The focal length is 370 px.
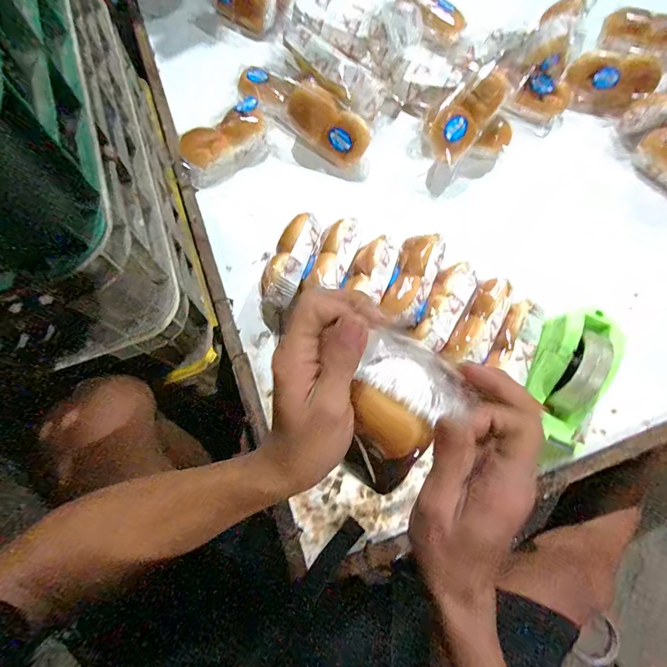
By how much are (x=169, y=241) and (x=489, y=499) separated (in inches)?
16.98

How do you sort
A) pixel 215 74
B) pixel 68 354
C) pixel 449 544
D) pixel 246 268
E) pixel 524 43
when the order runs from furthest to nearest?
pixel 215 74 > pixel 524 43 > pixel 246 268 > pixel 68 354 > pixel 449 544

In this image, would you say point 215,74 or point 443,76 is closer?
point 443,76

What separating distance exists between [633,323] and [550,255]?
15.5 centimetres

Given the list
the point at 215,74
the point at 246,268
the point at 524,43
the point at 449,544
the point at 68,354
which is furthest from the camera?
the point at 215,74

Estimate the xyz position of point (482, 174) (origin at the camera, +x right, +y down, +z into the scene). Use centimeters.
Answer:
(25.2, -26.8, 62.0)

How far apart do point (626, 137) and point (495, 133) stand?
0.815 ft

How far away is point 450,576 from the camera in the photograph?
0.684ft

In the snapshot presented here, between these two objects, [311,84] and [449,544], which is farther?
[311,84]

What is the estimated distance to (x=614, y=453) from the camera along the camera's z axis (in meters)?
0.48

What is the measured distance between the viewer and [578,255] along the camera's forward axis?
58.2 cm

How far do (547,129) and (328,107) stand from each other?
385mm

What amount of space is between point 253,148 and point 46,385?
0.47 metres

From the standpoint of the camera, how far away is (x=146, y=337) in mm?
393

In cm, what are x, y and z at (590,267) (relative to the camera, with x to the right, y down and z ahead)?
(40.3, -10.3, 57.5)

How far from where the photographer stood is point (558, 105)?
0.63 meters

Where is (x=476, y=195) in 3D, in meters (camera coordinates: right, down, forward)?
(0.240, -0.230, 0.614)

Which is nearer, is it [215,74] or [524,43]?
[524,43]

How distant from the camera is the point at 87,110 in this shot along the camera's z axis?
1.056ft

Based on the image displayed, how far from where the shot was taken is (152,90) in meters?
0.69

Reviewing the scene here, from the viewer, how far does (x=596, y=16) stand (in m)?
0.76

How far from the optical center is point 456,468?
21.4 centimetres

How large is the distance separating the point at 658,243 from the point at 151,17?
1036 mm
